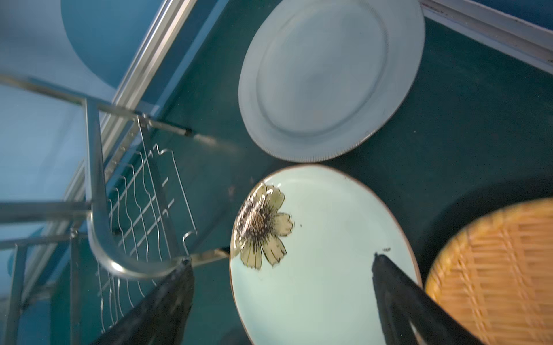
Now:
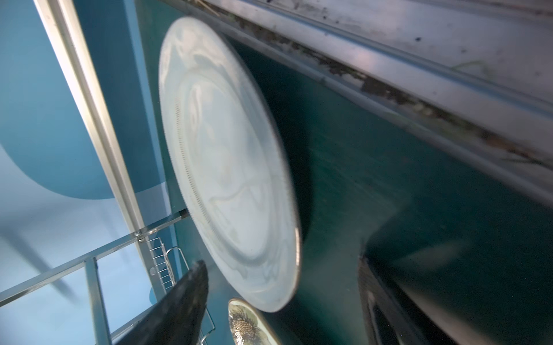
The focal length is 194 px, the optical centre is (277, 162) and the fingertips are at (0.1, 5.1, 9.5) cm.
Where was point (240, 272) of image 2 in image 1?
[287, 141]
